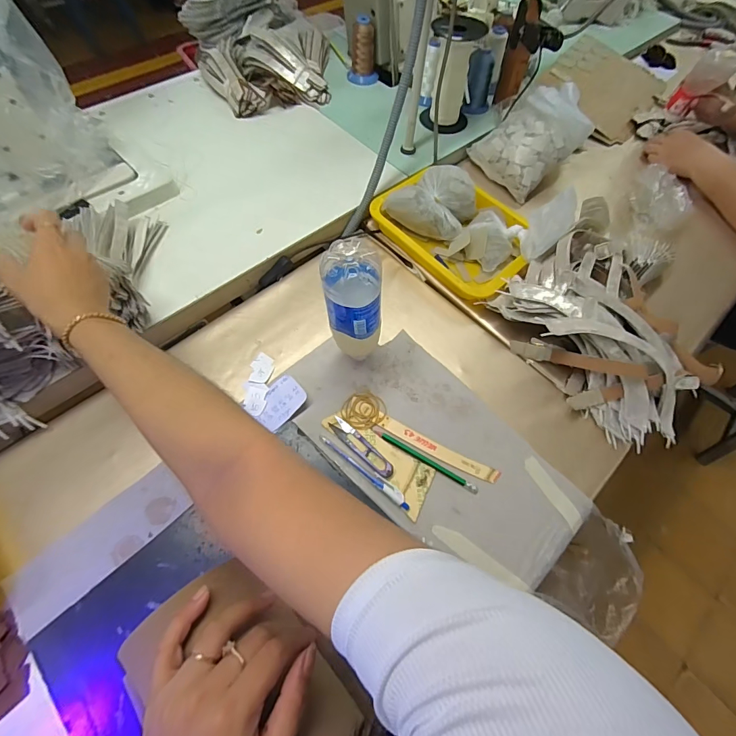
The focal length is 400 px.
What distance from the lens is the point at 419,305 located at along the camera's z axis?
2.049 feet

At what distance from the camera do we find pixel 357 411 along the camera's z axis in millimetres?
534

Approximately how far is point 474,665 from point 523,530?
1.158ft

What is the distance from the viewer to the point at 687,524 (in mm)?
1155

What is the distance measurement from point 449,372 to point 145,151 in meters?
0.658

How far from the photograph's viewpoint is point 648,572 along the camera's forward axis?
1164mm

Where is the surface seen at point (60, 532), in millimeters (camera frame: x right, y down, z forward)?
(-346, 183, 475)

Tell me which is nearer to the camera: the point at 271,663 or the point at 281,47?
the point at 271,663

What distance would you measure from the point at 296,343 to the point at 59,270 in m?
0.282

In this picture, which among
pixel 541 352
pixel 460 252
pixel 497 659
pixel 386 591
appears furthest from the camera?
pixel 460 252

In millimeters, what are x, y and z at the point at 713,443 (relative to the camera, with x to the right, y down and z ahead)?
(1064, 227, 1225)

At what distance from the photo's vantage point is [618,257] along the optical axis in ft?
2.018

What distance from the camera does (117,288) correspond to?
0.487 meters

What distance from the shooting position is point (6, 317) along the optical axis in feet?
1.490

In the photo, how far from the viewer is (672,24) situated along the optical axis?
0.995 m

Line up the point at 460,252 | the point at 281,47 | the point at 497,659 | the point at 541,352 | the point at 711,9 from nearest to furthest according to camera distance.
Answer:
the point at 497,659, the point at 541,352, the point at 460,252, the point at 281,47, the point at 711,9

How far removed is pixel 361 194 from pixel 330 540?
1.903 ft

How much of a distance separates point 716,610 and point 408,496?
1185 millimetres

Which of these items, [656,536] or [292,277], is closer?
[292,277]

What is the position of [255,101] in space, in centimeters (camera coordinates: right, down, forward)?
(-21.7, -51.8, 74.6)

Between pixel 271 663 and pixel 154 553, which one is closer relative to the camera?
pixel 271 663

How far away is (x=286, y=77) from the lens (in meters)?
0.772

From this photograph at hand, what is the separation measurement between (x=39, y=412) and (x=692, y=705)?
4.856ft
